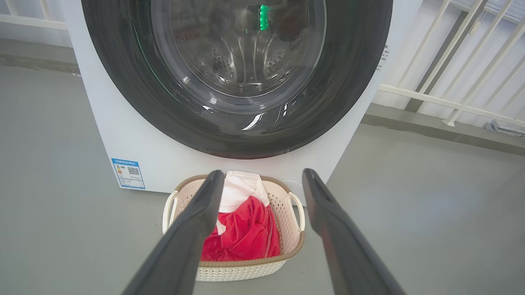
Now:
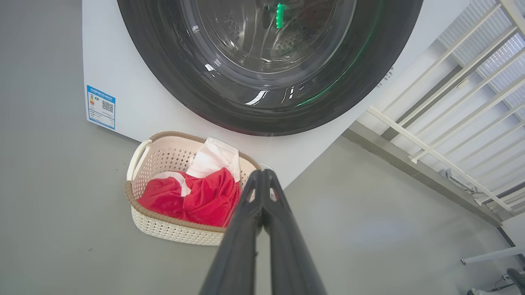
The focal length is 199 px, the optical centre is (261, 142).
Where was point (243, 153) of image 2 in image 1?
[265, 175]
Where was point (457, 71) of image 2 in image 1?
[464, 18]
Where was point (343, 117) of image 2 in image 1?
[352, 112]
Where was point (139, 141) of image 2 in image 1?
[168, 193]
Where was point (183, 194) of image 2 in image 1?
[219, 232]
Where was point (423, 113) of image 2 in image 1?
[443, 72]
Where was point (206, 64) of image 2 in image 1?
[203, 106]
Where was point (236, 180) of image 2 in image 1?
[266, 204]
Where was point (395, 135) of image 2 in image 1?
[420, 104]
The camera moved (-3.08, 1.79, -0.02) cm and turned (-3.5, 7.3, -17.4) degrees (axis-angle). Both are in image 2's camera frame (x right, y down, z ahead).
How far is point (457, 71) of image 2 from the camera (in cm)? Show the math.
Match in image 1: (464, 18)
Lens distortion: too large to triangulate
Estimated depth ≈ 119.5 cm
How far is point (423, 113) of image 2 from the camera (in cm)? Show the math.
Match in image 1: (443, 72)
Lens distortion: too large to triangulate
Estimated depth ≈ 137.2 cm
